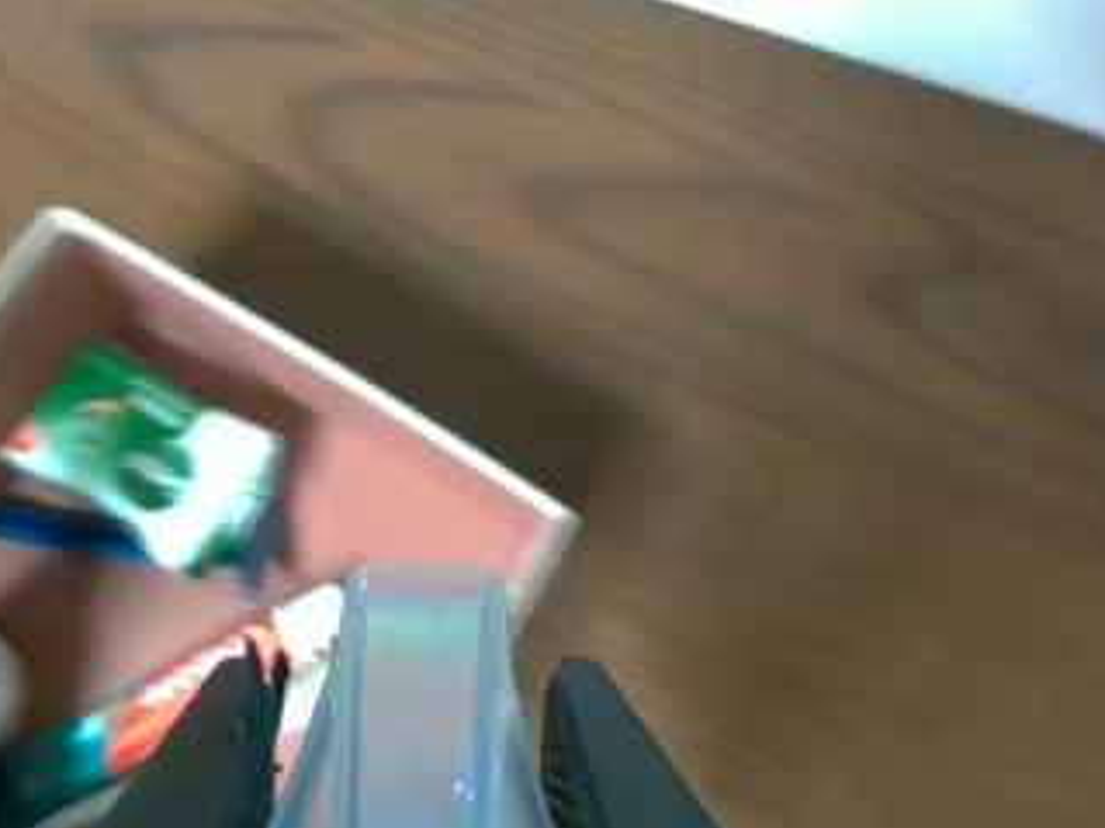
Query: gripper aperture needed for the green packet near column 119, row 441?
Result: 49 millimetres
